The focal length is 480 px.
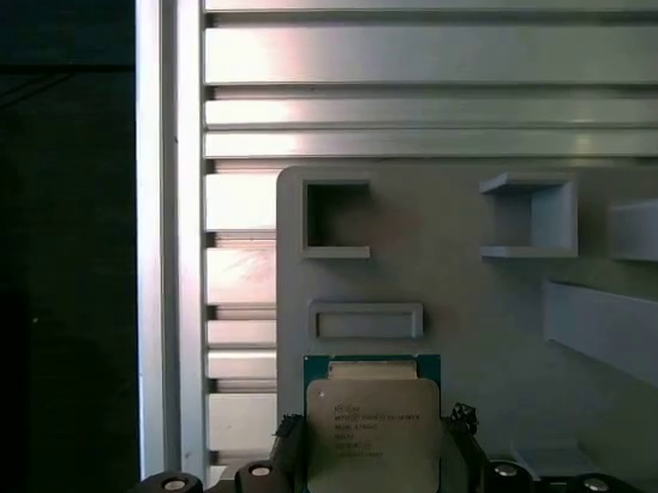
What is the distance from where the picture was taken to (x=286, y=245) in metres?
0.25

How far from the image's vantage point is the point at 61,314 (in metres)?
1.12

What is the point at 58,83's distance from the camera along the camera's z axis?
43.93 inches

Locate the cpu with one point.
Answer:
(371,434)

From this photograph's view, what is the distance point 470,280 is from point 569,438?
0.10m

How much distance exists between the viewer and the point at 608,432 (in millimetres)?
250

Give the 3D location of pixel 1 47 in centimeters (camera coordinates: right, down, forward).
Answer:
(-76.9, -46.9, 112.6)

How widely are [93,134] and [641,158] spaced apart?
114.2 centimetres

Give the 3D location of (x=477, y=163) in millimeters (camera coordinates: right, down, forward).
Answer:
(81, -45, 256)

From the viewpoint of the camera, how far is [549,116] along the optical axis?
25.4 cm

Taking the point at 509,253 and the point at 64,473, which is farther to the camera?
the point at 64,473

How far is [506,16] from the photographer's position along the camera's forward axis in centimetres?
25.4

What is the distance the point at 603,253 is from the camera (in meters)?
0.25

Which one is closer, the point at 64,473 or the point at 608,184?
the point at 608,184

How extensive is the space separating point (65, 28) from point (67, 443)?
0.97 metres

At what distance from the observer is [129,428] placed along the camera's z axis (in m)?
1.11

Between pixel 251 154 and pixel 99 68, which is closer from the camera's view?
pixel 251 154

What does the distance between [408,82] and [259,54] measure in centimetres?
8.2
